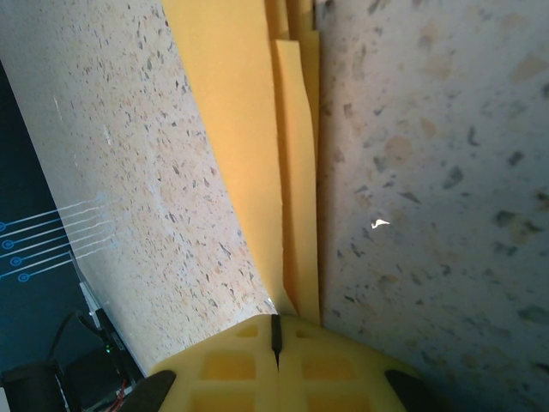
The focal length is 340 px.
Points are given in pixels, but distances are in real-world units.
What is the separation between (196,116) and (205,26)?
0.027 m

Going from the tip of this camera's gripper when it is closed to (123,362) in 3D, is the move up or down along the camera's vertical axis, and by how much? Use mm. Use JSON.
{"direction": "down", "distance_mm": 167}

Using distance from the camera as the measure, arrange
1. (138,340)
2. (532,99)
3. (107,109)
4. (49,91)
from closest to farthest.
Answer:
(532,99) → (107,109) → (49,91) → (138,340)

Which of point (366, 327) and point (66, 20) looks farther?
point (66, 20)

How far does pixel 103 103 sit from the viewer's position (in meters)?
0.161

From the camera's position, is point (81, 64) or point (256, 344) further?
point (81, 64)

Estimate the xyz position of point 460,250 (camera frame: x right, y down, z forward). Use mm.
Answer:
(27, 6, 49)

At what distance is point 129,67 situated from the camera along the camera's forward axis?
121 mm

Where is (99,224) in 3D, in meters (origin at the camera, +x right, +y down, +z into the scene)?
(-0.151, 0.013, 0.286)

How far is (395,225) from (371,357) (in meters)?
0.029

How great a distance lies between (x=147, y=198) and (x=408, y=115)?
0.436 ft

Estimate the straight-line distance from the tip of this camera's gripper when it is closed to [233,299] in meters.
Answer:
0.029

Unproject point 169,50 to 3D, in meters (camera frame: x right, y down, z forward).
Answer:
(-0.030, -0.045, 0.094)

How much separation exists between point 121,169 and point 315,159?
14.1cm

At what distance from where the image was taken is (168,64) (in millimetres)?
98

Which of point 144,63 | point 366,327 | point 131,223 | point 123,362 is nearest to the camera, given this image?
point 366,327

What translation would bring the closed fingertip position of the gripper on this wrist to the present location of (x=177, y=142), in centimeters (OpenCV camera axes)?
(-3.4, -5.7, 1.8)

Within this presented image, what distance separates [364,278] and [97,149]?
191 millimetres

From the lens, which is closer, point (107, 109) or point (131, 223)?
point (107, 109)

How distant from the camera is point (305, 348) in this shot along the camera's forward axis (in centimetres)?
7.0

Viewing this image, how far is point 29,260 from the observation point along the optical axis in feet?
2.058

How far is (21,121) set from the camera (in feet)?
1.765

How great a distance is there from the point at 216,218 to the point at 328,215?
0.162 ft

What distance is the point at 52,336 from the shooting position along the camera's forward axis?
0.696 m

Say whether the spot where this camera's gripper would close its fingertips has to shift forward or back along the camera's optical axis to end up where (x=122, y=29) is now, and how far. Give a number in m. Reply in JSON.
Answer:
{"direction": "forward", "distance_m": 0.023}

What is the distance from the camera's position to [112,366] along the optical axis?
0.442 metres

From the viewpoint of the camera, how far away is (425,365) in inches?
2.39
